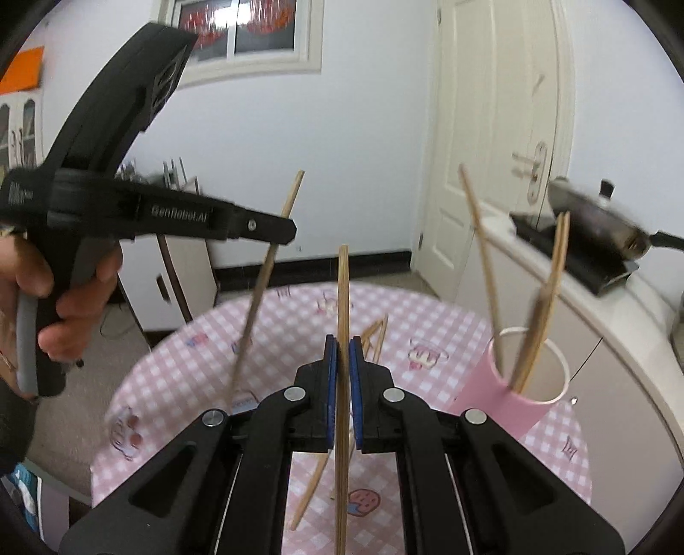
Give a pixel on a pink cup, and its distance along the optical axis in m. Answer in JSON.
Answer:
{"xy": [513, 406], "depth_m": 0.137}

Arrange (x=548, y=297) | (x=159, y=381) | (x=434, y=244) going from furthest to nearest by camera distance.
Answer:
(x=434, y=244), (x=159, y=381), (x=548, y=297)

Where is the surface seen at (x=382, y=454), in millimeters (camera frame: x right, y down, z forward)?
(38, 159, 200)

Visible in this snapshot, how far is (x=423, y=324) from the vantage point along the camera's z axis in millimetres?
350

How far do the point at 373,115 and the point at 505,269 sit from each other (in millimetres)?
1246

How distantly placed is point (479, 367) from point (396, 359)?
12.8 centimetres

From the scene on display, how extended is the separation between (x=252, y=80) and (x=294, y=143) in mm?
452

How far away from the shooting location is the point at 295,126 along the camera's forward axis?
1.256m

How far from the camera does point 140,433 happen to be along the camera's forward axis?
0.183 meters

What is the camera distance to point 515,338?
0.188 m

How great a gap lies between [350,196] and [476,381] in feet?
4.891

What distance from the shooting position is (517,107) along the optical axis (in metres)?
0.715

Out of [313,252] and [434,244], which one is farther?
[313,252]

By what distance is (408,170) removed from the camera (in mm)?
1515

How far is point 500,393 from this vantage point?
0.146 metres

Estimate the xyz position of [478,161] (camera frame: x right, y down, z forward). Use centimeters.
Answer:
(65.9, -56.2, 104.5)

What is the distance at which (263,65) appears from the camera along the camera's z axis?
102.3 cm

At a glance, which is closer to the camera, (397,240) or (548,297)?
(548,297)
